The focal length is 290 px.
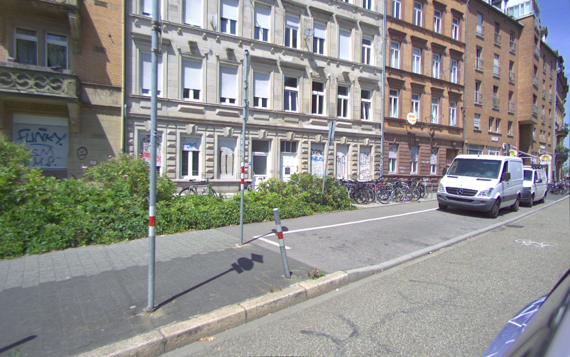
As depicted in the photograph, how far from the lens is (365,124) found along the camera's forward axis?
19070 millimetres

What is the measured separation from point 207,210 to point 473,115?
25.0 meters

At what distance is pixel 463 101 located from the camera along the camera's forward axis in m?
23.7

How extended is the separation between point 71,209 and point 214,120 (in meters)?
9.13

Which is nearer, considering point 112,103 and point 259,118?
point 112,103

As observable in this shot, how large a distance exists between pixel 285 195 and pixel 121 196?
5.13 meters

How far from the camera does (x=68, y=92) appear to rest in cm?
1148

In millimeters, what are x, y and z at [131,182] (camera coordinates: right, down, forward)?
(-4439, 210, 8725)

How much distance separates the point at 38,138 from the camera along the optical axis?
39.8ft

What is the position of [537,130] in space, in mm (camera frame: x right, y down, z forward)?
(27498, -4565, 31623)

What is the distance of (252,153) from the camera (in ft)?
53.1

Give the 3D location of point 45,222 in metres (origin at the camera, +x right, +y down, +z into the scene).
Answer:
(-4.24, 0.82, 5.31)

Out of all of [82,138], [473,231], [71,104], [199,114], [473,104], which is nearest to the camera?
[473,231]

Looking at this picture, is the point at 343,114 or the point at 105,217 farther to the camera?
the point at 343,114

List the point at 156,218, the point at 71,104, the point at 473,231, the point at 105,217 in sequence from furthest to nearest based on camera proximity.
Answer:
the point at 71,104, the point at 473,231, the point at 156,218, the point at 105,217

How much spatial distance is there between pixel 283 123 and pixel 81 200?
11420mm

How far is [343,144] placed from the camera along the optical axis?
18.7 m

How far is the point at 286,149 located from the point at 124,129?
831 centimetres

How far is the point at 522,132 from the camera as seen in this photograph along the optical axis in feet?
100

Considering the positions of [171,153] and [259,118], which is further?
[259,118]

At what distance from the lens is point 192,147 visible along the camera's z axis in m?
14.8

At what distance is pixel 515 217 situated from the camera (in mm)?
10813

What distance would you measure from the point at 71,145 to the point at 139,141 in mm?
2630
